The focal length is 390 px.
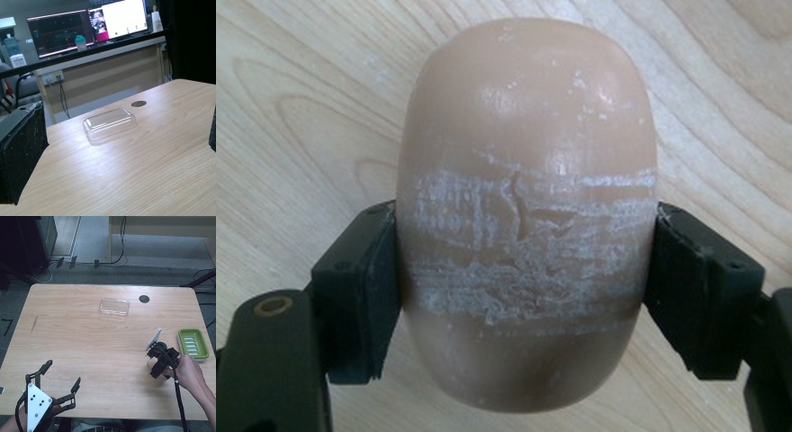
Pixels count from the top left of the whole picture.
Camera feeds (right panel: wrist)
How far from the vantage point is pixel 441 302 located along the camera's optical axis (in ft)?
0.257

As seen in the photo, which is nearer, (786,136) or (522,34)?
(522,34)

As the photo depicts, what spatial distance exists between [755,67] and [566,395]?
0.117 metres

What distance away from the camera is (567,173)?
2.73 inches

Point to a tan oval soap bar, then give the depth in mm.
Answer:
(526, 180), 69 mm

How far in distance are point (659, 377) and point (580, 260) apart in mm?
113

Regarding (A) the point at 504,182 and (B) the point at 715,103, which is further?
(B) the point at 715,103

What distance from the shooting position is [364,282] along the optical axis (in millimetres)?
67

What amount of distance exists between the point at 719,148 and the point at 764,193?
25 millimetres

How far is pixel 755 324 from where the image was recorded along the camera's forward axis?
71 mm

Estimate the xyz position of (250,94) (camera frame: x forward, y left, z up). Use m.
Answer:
(0.117, 0.077, 0.037)

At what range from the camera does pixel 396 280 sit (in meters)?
0.087

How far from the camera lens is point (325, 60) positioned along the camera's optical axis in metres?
0.116

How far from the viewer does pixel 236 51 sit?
11.3cm

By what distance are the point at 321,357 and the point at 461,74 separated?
0.054 meters

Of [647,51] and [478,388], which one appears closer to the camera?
[478,388]

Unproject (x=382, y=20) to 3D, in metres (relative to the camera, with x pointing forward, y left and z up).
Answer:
(0.114, 0.036, 0.058)

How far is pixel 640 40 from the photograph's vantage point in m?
0.121
